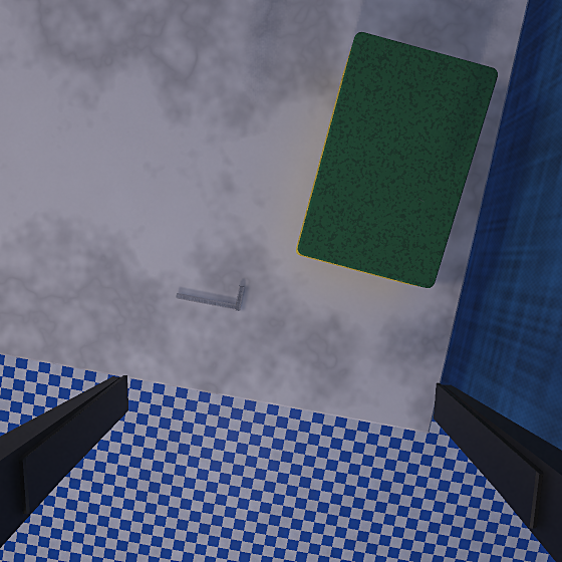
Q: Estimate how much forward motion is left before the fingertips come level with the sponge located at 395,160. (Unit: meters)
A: Estimated 0.064 m.
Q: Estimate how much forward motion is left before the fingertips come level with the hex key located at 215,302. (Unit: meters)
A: Estimated 0.090 m.
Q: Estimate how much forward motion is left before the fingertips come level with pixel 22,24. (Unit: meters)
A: Estimated 0.099 m.
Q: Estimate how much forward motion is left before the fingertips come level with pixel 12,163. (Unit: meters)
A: Estimated 0.096 m.
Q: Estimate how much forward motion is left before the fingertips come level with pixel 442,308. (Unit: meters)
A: Estimated 0.093 m.
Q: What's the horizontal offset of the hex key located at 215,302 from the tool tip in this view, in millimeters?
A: 42 mm left, more or less.
